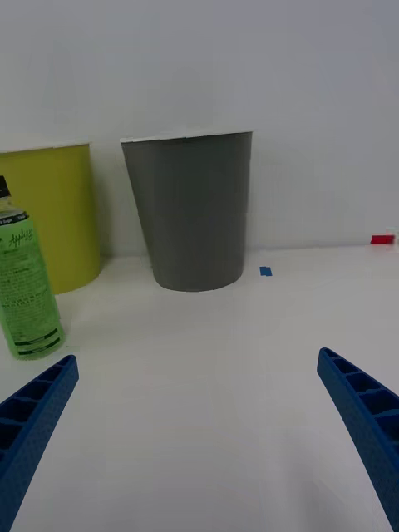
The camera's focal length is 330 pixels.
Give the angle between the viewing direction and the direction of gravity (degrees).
68 deg

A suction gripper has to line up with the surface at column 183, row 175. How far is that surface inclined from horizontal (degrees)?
80 deg

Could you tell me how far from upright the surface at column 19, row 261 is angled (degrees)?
2 deg

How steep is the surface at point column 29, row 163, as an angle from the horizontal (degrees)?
83 deg

